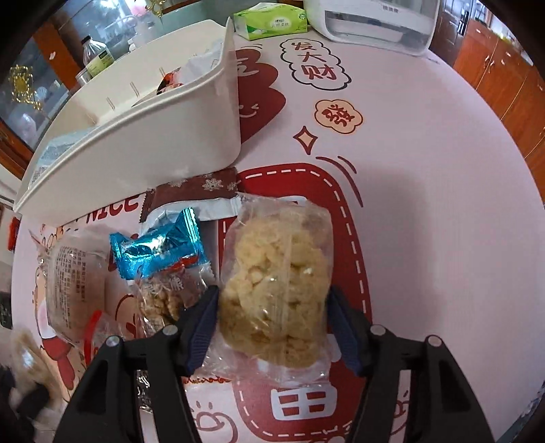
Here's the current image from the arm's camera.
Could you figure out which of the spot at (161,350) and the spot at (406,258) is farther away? the spot at (406,258)
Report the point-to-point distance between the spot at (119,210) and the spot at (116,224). approx. 1.4 centimetres
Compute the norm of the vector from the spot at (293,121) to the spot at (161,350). approx. 19.8 centimetres
